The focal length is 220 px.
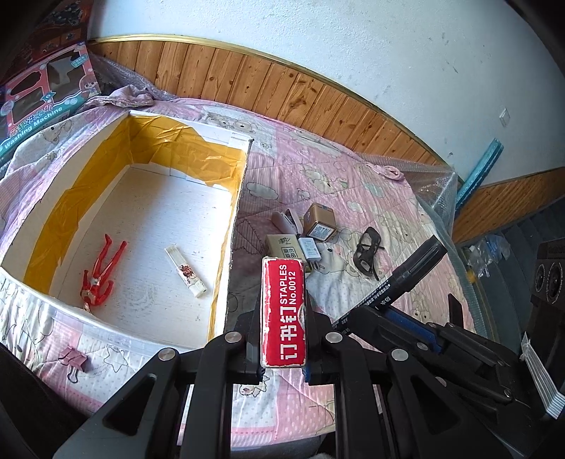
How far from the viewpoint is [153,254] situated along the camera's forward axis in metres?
0.262

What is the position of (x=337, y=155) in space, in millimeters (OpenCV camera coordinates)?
(202, -304, 730)

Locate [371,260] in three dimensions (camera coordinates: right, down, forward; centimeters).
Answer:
(18.1, 4.3, 41.2)

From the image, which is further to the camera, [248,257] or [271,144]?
[271,144]

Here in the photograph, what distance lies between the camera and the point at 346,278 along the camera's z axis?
38.4 cm

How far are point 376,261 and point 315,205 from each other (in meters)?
0.191

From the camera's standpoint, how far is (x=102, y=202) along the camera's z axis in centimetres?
26.0

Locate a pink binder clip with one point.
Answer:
(75, 362)

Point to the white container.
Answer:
(226,254)

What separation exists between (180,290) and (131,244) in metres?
0.102

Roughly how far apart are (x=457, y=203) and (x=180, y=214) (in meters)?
1.294

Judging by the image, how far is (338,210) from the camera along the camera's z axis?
0.505 meters

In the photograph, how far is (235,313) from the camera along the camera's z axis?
265 millimetres

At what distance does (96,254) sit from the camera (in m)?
0.219

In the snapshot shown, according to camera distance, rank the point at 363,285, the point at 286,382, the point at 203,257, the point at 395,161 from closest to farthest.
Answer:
the point at 286,382, the point at 203,257, the point at 363,285, the point at 395,161

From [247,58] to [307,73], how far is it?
19.9cm

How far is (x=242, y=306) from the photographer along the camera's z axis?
0.902 feet

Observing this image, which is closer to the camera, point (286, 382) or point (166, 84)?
point (286, 382)

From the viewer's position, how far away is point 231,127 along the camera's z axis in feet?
1.844
